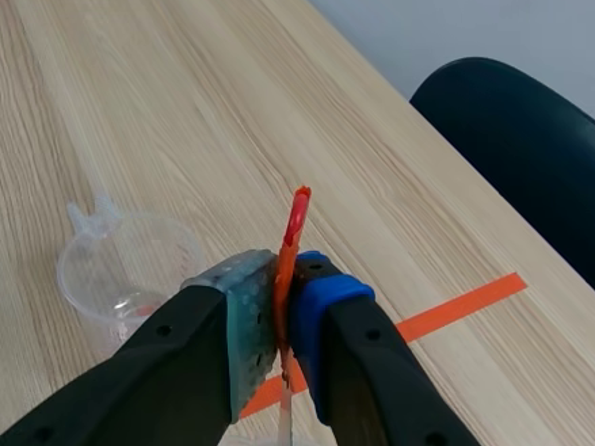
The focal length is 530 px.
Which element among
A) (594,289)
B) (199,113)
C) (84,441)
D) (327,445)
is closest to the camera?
(84,441)

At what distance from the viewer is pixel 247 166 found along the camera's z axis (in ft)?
1.848

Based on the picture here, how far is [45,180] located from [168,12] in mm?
348

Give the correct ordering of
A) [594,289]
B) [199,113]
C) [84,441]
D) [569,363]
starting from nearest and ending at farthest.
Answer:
[84,441] → [569,363] → [594,289] → [199,113]

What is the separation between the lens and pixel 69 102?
0.606 m

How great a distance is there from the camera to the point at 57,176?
20.77 inches

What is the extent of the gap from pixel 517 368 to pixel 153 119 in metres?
0.447

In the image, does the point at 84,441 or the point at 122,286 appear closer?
the point at 84,441

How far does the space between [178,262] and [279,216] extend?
0.427 feet

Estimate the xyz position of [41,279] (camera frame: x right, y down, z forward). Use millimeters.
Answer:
(-210, 47, 446)

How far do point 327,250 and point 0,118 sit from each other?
371mm

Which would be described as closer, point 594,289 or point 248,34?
point 594,289

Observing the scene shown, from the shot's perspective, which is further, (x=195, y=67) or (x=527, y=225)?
(x=195, y=67)

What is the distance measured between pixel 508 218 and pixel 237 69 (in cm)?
37.5

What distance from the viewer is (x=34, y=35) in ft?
2.248

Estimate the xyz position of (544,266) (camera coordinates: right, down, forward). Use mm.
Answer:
(245, 43, 509)

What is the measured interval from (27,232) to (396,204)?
34.6 centimetres

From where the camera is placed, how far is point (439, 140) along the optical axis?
2.061 ft

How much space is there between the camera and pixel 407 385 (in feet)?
0.242

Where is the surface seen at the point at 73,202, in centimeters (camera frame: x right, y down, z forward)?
(-20.7, -1.8, 50.7)

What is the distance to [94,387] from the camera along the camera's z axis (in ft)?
0.241

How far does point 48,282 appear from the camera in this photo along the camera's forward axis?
44.4cm

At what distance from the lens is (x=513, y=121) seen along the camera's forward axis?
60.3 centimetres
